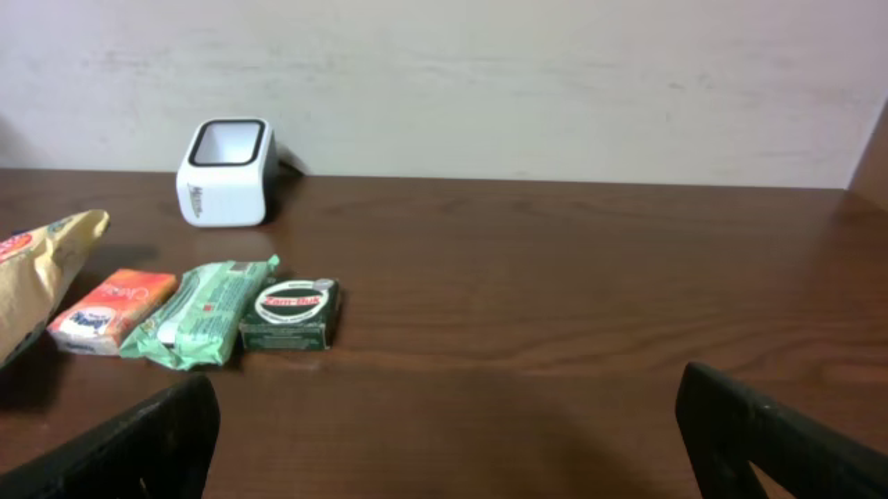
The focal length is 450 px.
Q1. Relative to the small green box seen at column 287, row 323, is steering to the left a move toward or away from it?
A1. toward

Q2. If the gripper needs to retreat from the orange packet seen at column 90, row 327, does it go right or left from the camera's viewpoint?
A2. right

